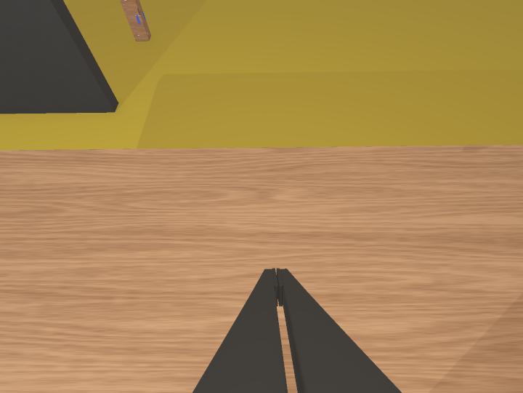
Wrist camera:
Question: What depth would a depth sensor at the camera report for point column 507, row 287? Report lengths in inches. Return JSON.
Answer: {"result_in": 11.3}

Question: Is point column 197, row 181 still farther away than 5.5 inches along the line the tool tip is pointing? Return JSON.
Answer: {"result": true}

Question: Move the end effector until it points at point column 197, row 181 — how far in each direction, sideways and vertical? Report lengths in inches. Return JSON. Use signs: + is left and up.
Answer: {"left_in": 3.5, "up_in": 1.7}

